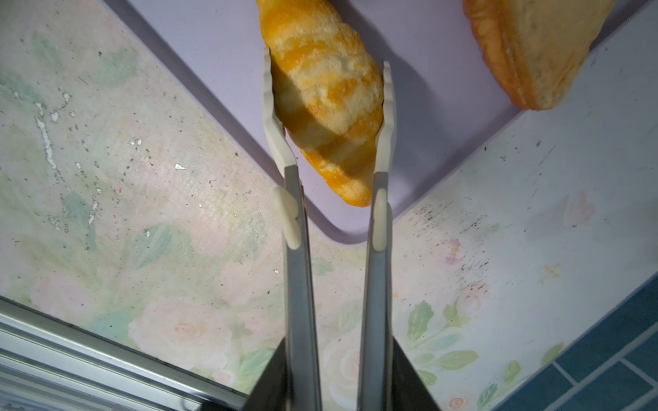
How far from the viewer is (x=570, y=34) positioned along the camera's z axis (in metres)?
0.14

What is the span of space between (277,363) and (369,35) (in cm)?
18.7

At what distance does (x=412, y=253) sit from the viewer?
0.747 feet

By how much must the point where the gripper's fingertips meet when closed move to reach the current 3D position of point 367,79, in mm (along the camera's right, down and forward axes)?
(19, -119, 31)

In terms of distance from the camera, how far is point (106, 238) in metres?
0.19

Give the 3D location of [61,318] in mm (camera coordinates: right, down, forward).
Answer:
(-252, 88, 213)

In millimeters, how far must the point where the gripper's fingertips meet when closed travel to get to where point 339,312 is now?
154

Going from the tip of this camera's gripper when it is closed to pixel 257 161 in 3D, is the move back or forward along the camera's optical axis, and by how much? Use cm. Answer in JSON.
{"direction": "forward", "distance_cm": 7.7}

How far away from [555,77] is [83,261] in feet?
1.25

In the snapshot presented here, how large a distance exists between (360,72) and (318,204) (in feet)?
0.33

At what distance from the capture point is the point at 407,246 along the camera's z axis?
22.4cm

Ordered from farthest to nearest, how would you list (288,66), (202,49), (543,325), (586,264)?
(543,325), (586,264), (202,49), (288,66)

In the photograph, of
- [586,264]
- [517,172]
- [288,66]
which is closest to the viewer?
[288,66]

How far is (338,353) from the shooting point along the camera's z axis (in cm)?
26.0

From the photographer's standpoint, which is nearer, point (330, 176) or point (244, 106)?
point (330, 176)

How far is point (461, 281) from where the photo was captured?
246 mm

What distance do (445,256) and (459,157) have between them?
92 millimetres

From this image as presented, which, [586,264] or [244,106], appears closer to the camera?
[244,106]

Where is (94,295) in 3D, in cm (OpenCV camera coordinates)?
(-21.7, 6.7, 20.8)

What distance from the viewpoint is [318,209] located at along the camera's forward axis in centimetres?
19.9

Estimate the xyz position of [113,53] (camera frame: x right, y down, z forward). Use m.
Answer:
(-0.145, -0.100, 0.152)

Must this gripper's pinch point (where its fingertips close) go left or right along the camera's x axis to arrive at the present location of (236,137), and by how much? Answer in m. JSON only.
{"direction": "left", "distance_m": 0.069}

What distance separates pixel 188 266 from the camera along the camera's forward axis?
208 millimetres

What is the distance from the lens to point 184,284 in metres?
0.21

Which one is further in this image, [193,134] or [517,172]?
[517,172]

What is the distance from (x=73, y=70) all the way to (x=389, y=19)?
0.699ft
